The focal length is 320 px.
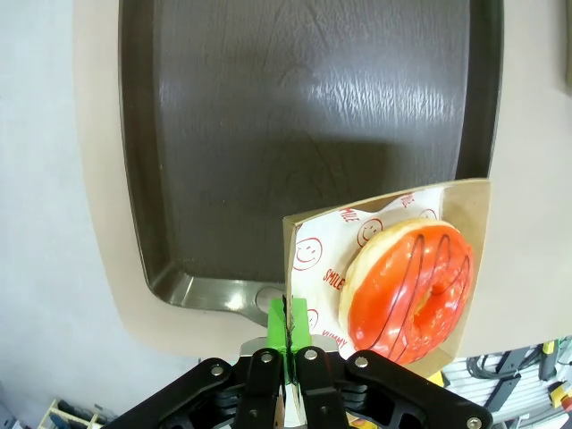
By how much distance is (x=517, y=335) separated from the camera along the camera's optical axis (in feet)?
1.075

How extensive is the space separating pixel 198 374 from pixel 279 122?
0.633ft

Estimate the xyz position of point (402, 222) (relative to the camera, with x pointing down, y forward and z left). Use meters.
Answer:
(0.002, 0.159, -0.060)

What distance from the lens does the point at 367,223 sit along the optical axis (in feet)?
0.514

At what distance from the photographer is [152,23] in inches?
8.13

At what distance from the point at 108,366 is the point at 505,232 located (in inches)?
79.83

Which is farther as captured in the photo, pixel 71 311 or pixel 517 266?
pixel 71 311

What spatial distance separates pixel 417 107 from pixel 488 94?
0.060 metres

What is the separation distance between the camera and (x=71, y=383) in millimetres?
1732

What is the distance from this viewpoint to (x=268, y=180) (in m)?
0.258

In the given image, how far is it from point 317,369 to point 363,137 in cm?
19.1

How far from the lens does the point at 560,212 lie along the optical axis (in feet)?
0.844

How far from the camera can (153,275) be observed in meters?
0.281

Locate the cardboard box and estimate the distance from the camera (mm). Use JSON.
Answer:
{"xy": [480, 251], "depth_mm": 182}

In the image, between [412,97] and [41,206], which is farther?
[41,206]

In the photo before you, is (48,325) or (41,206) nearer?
(41,206)

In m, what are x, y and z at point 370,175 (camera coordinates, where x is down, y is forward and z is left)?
(-0.035, 0.252, -0.068)

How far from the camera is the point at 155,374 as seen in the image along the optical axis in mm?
1563
